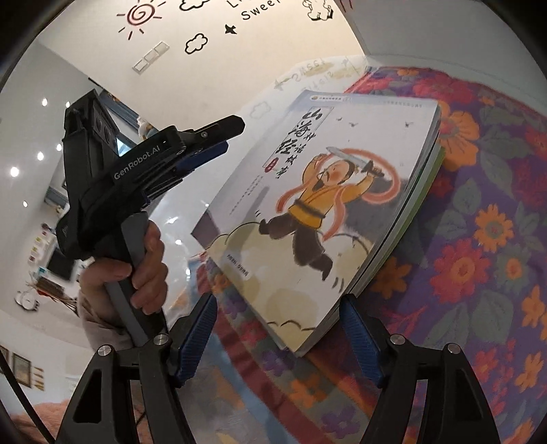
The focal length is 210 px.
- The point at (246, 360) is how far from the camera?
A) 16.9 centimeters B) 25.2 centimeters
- A
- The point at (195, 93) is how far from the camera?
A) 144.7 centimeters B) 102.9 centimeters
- B
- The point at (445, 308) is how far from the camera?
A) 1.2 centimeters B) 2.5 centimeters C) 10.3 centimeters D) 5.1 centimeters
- C
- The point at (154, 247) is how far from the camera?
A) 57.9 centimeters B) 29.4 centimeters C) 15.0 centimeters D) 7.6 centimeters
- C
